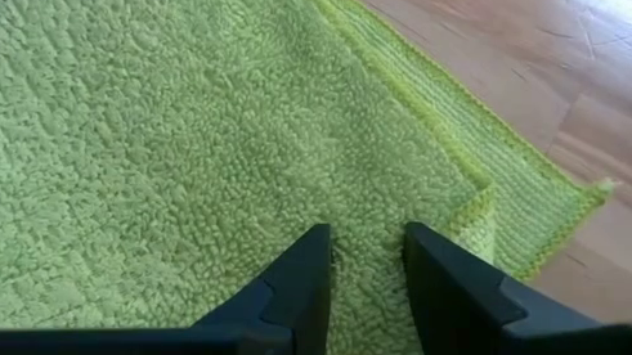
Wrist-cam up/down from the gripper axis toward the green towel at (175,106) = Up
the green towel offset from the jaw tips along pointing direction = 3cm
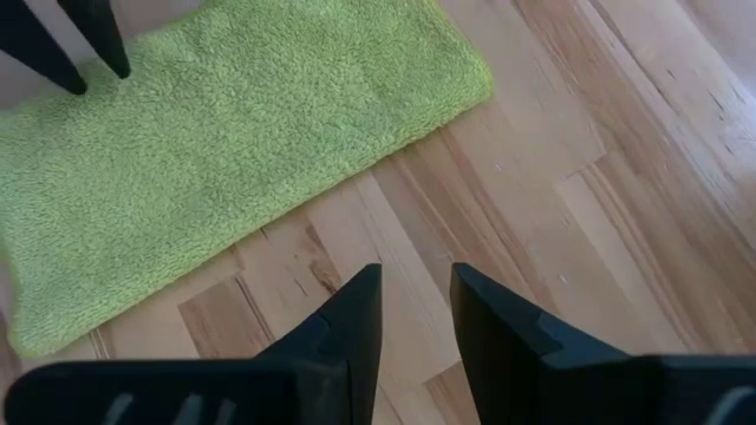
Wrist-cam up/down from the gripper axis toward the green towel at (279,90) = Up
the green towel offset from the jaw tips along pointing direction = 15cm
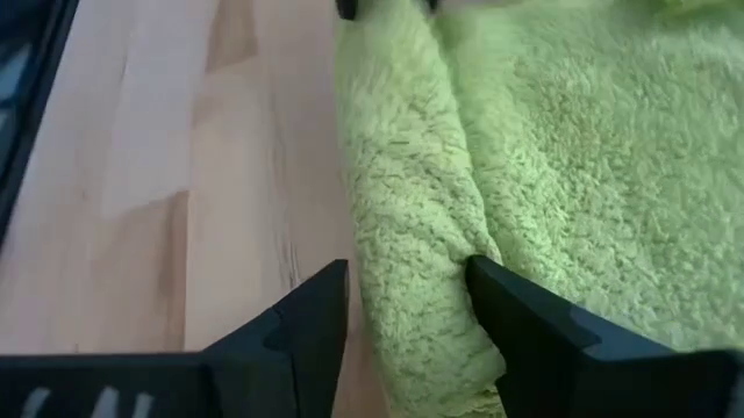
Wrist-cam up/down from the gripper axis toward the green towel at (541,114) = Up
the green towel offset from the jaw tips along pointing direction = 5cm
